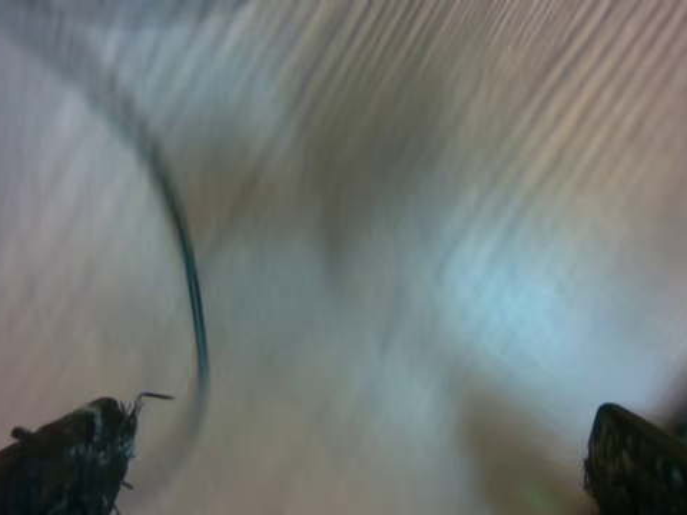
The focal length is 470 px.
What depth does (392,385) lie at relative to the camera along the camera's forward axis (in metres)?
0.24

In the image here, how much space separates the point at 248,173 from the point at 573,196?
6.24 inches

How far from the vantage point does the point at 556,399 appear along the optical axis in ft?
0.86

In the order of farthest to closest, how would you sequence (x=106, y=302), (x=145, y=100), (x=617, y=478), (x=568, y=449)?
1. (x=568, y=449)
2. (x=106, y=302)
3. (x=145, y=100)
4. (x=617, y=478)

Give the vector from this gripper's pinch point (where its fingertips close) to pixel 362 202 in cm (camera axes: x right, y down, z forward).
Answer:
(0.5, -6.0, 11.9)

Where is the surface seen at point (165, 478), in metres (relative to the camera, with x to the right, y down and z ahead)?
(-0.091, 0.113, 0.241)

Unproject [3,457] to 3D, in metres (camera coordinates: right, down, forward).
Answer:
(-0.050, 0.029, 0.070)

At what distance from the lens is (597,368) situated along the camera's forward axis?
10.23 inches

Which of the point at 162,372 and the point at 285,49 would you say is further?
the point at 162,372

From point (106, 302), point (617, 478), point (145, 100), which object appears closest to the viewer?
point (617, 478)

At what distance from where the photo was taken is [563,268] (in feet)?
0.78

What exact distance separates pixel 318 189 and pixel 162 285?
8.2cm

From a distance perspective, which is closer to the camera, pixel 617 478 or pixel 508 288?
pixel 617 478

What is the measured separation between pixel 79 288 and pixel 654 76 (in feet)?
0.93

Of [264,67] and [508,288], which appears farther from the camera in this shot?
[508,288]

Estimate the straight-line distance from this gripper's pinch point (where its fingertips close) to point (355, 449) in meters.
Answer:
0.17

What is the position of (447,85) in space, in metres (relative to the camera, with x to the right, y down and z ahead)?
(0.046, -0.077, 0.204)

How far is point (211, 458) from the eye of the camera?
0.24m

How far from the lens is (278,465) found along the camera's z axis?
0.816 ft

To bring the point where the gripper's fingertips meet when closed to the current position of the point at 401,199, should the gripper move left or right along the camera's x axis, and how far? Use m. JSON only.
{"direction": "right", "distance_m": 0.023}

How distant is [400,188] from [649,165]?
0.431 ft

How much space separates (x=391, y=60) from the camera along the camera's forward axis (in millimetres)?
197

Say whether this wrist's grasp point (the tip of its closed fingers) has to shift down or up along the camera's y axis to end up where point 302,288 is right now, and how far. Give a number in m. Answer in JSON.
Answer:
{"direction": "up", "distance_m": 0.020}

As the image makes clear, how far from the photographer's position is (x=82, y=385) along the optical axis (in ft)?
0.72

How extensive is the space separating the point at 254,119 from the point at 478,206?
11.1 cm

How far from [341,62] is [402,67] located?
0.088ft

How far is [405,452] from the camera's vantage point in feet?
0.85
